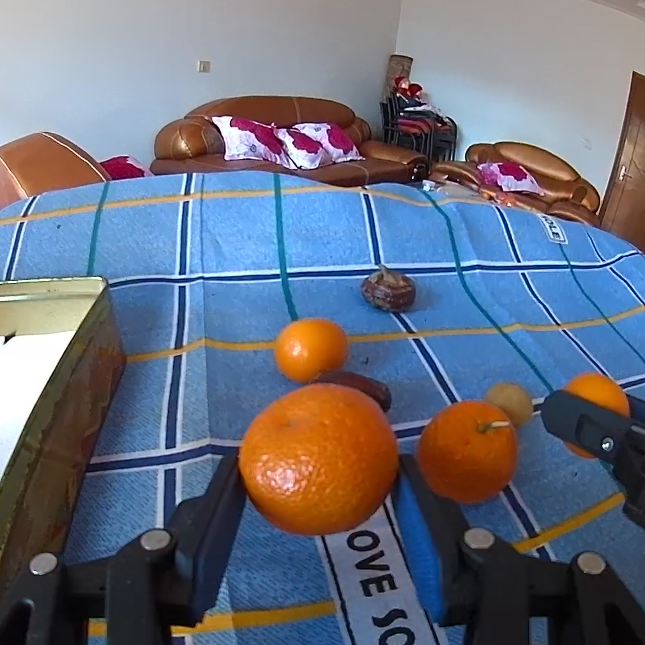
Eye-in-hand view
Along the camera's depth axis, is the large orange @ [320, 458] closer or farther than the dark brown fruit @ [387, 288]?
Closer

Estimate the width of the large orange @ [320, 458]: is it above 2 cm?
Yes

Determine whether the dark brown fruit @ [387, 288] is down or up from the large orange @ [320, 458] in the image.
Up

Is the measured width of the dark brown fruit @ [387, 288] above 6 cm?
No

